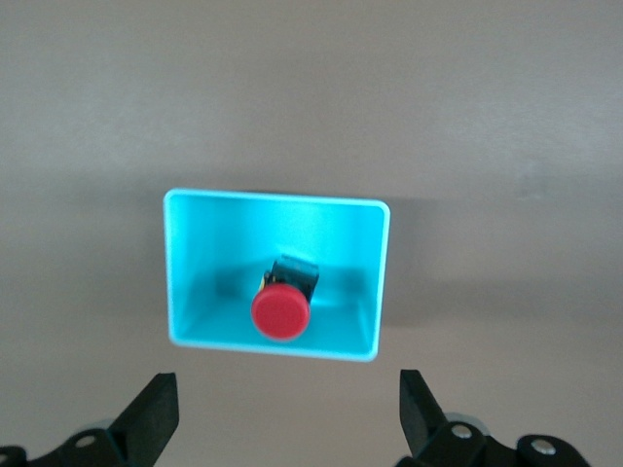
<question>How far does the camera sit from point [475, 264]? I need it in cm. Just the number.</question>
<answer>30.9</answer>
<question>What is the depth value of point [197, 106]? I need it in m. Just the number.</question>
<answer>0.299</answer>
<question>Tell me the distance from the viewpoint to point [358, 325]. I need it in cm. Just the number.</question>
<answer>29.2</answer>
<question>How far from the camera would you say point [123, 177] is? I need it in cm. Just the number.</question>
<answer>31.5</answer>
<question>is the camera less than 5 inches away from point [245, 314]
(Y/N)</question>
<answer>N</answer>
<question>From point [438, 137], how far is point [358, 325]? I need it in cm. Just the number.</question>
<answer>15.8</answer>
